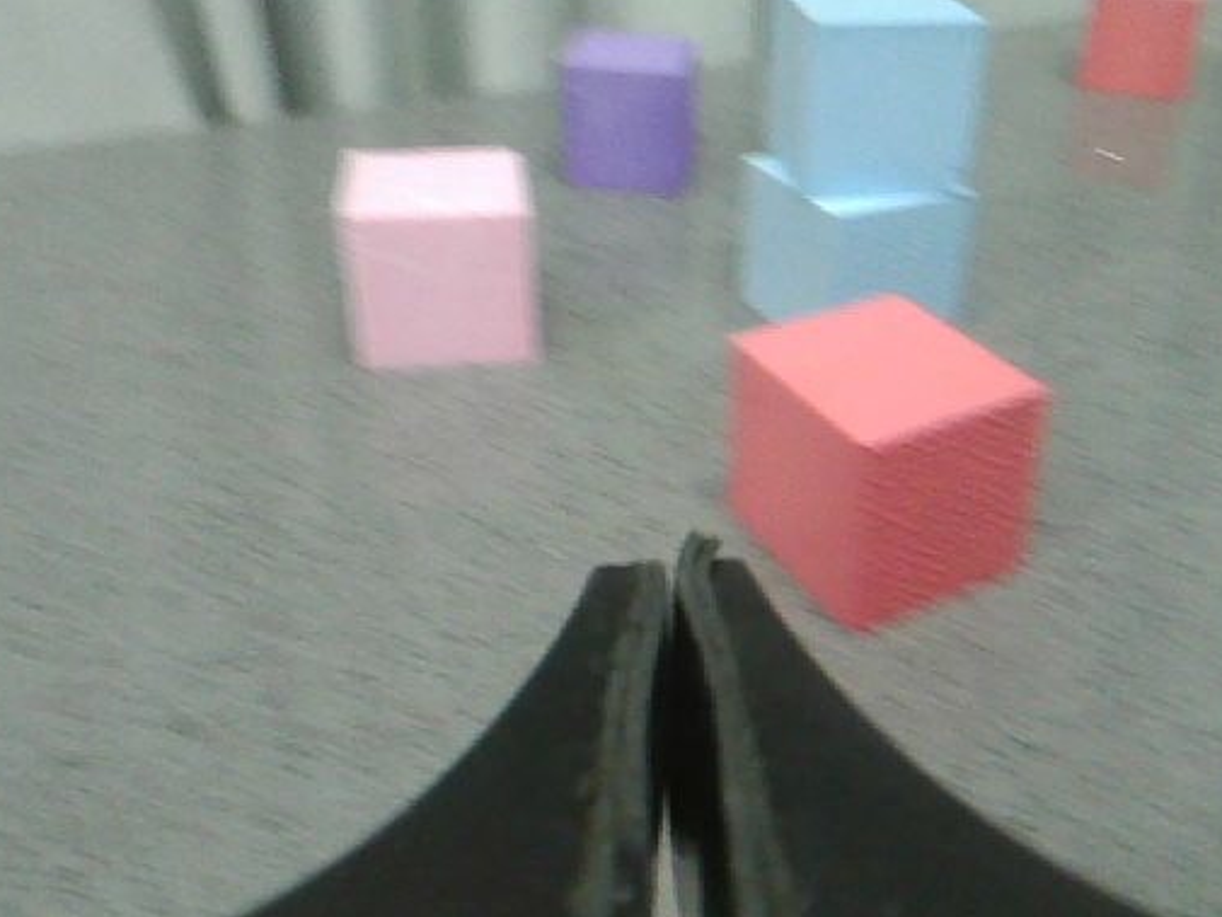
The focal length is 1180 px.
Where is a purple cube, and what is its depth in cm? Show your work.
Pixel: (630, 85)
Edge pixels: (629, 32), (629, 189)
Span in the image = 189 - 32 = 157 px
Physical span ≈ 8.0 cm
Distance = focal length · physical span / span in the image = 1180 · 8.0 / 157 = 60.1 cm
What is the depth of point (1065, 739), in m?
0.287
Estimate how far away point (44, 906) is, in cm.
24.5
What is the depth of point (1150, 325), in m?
0.472
